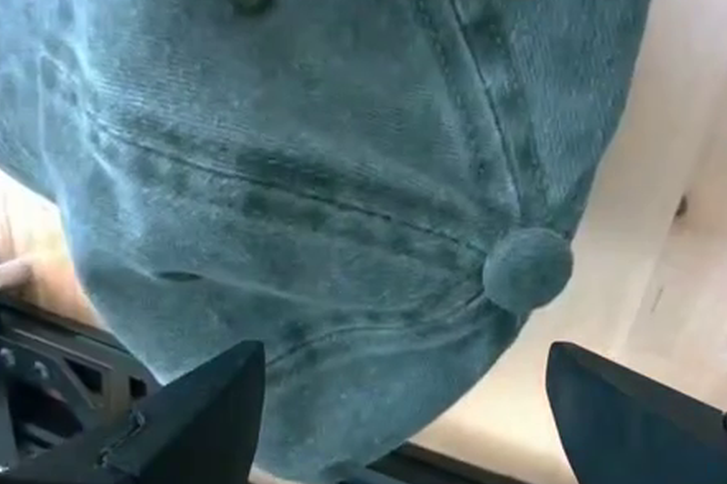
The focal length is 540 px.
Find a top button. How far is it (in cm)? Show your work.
Location: (528, 264)
Endpoints: (494, 302), (560, 235)
Apparent size = sqrt((560 - 494)^2 + (302 - 235)^2) = 94 px
Actual size: about 1.6 cm
Depth = focal length * actual size / apparent size = 540 * 1.6 / 94 = 9.2 cm
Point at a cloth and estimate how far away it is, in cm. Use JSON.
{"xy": [309, 142], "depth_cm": 9.8}
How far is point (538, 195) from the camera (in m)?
0.096
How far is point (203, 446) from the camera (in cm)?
7.4
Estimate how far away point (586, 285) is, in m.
0.155
